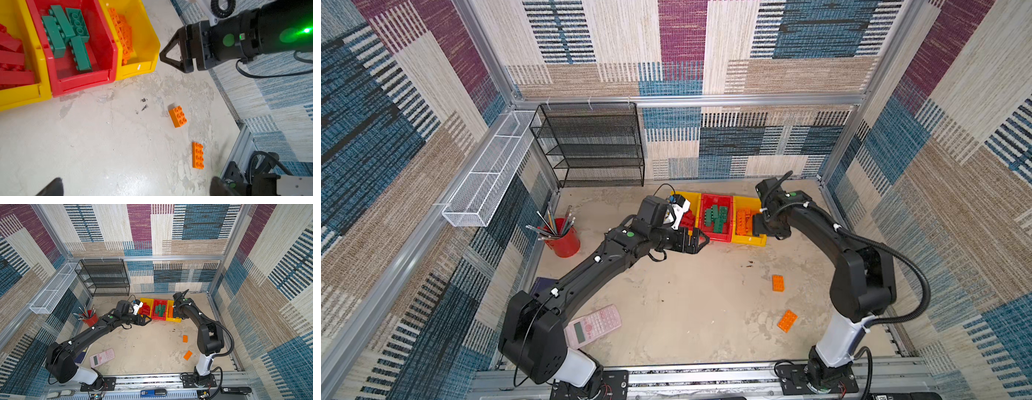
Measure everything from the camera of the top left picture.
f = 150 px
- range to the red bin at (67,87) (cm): 23.4
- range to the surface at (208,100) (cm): 56.4
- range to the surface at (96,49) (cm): 30.0
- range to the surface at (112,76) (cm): 29.1
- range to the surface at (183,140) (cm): 42.8
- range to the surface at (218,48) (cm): 23.2
